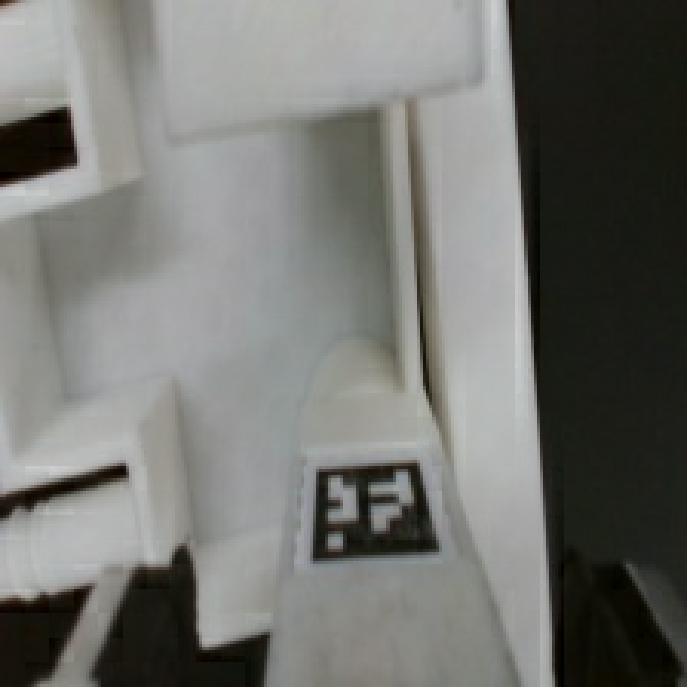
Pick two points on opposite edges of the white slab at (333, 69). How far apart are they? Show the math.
Real size ≈ 3.0 cm
Edges: (164, 69), (476, 69)
Apparent size = 476 − 164 = 312 px
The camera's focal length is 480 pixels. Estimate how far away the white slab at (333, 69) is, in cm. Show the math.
Depth = focal length × real size / apparent size = 480 × 3.0 / 312 = 4.6 cm
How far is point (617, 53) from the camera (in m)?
0.131
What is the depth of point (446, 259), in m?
0.109
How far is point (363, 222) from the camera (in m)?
0.135
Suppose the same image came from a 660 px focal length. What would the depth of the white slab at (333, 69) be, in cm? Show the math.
Depth = focal length × real size / apparent size = 660 × 3.0 / 312 = 6.3 cm
